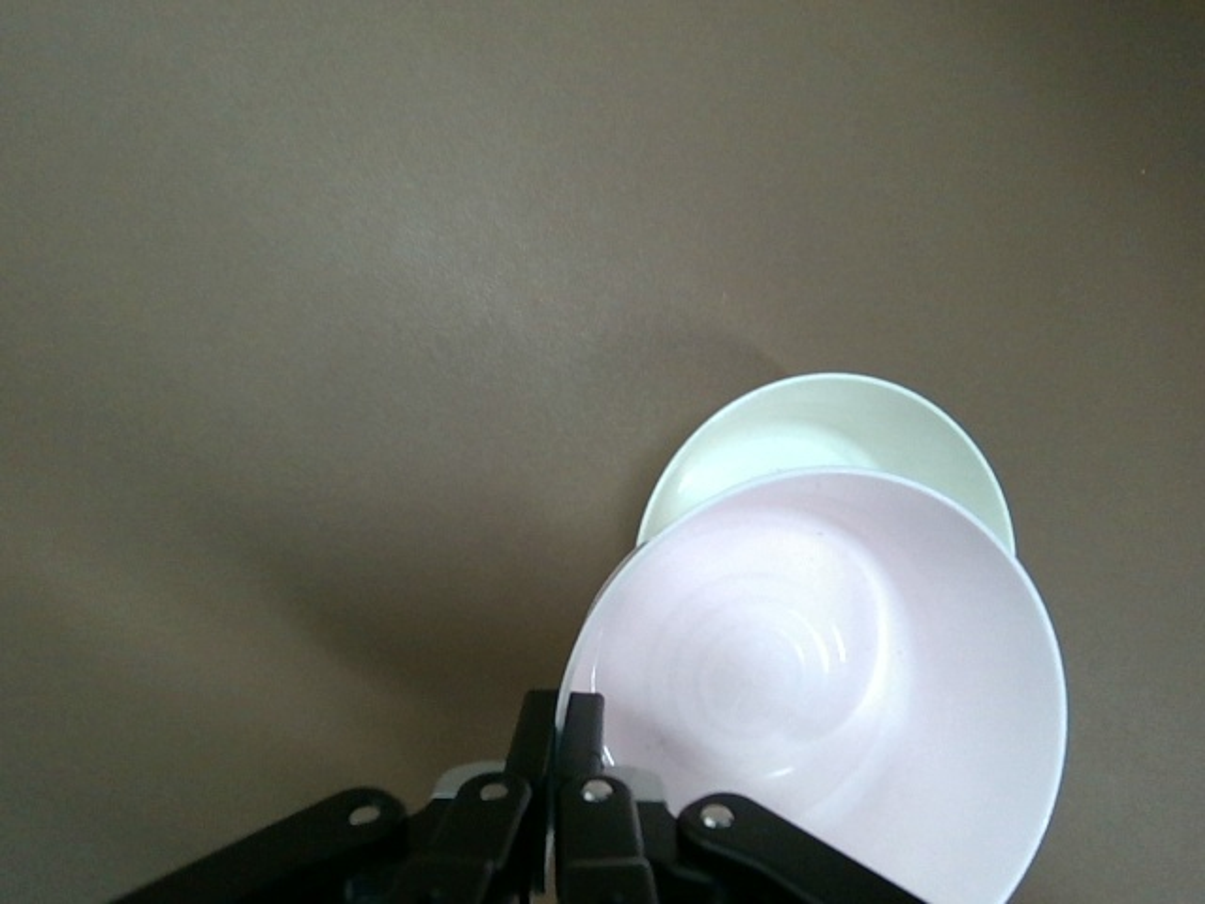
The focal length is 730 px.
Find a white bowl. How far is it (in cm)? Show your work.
Position in the image: (814, 419)
Endpoints: (674, 457), (987, 463)
Size in pixels = √((987 − 674)² + (463 − 457)²) = 313 px
True size ≈ 10.8 cm
Depth = focal length × true size ÷ size in pixels = 730 × 10.8 ÷ 313 = 25.2 cm
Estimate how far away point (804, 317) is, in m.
0.25
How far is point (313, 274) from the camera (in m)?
0.23
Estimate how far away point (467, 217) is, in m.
0.23
